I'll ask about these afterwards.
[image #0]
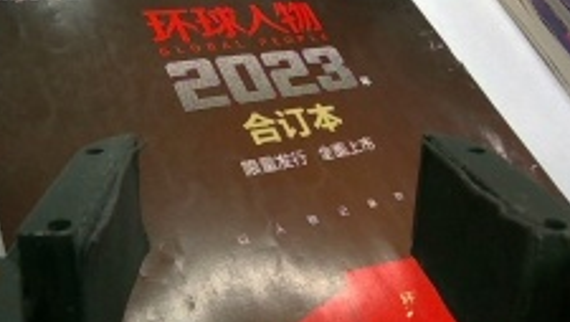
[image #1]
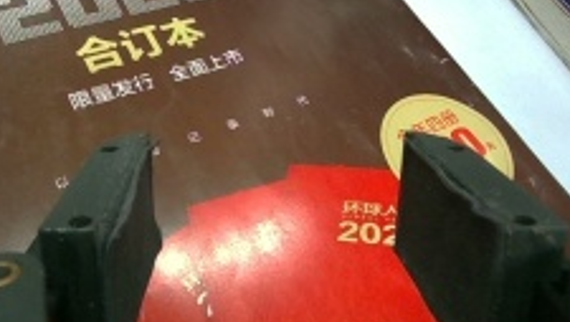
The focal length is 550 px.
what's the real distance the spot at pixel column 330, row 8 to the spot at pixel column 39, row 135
Approximately 0.112 metres
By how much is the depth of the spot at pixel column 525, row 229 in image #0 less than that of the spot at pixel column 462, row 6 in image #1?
0.149 metres
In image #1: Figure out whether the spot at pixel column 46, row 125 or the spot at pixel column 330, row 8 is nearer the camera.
The spot at pixel column 46, row 125
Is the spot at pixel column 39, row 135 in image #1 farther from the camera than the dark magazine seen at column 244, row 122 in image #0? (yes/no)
No
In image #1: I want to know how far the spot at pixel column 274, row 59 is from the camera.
Approximately 0.181 metres
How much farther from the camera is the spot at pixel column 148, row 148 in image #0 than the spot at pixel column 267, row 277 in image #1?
0.030 metres
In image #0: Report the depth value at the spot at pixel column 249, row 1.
Approximately 0.234 metres
